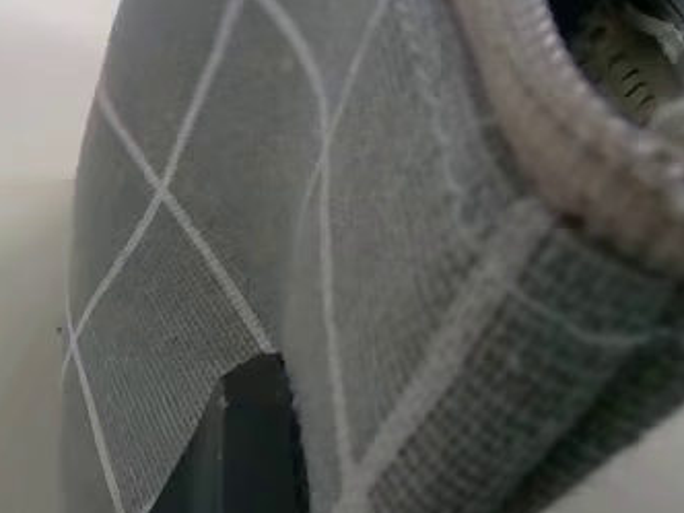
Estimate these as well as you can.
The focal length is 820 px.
Question: Give me the difference in range between pixel [303, 42] and pixel [431, 77], the first being farther.
[A] 1.3 centimetres
[B] 0.7 centimetres
[C] 2.6 centimetres
Answer: C

Question: Depth-wise, which is further back, pixel [194, 169] or pixel [293, 365]?
[A] pixel [194, 169]
[B] pixel [293, 365]
Answer: A

Question: Pixel [431, 77] to pixel [293, 365], how far?
[A] 7.5 centimetres
[B] 2.9 centimetres
[C] 4.7 centimetres
Answer: B

Question: How far is pixel [196, 178] from me, looking through this camera?
[A] 5.3 centimetres
[B] 11.3 centimetres
[C] 24.0 centimetres
Answer: B

Question: How far is pixel [303, 42] located from pixel [312, 285]?
[A] 4.6 centimetres
[B] 7.1 centimetres
[C] 1.9 centimetres
[D] 3.0 centimetres
Answer: D

Question: Guess how far pixel [326, 330] is from the lens.
[A] 3.9 centimetres
[B] 7.1 centimetres
Answer: B

Question: What's the camera's distance to pixel [312, 285]?
[A] 13.3 centimetres
[B] 7.8 centimetres
[C] 4.6 centimetres
Answer: B

